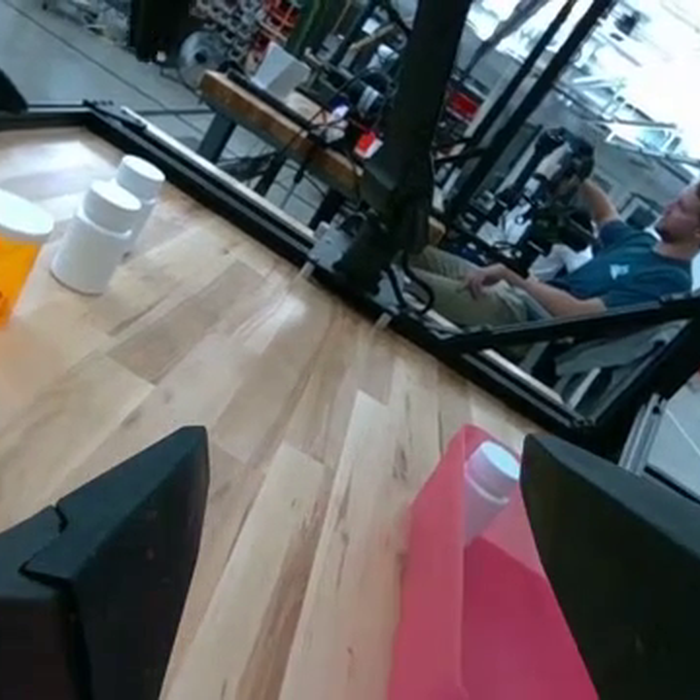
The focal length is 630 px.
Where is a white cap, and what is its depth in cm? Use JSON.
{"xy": [12, 216], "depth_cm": 33.2}
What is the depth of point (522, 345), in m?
0.755
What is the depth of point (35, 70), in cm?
333.1
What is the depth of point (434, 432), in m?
0.582
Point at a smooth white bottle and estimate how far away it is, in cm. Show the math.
Location: (492, 469)
Opposite edges: (487, 527), (495, 444)
Span in the image = √((495 - 487)² + (527 - 444)²) = 83 px
Physical span ≈ 5.9 cm
Depth = focal length × physical span / span in the image = 630 × 5.9 / 83 = 44.8 cm
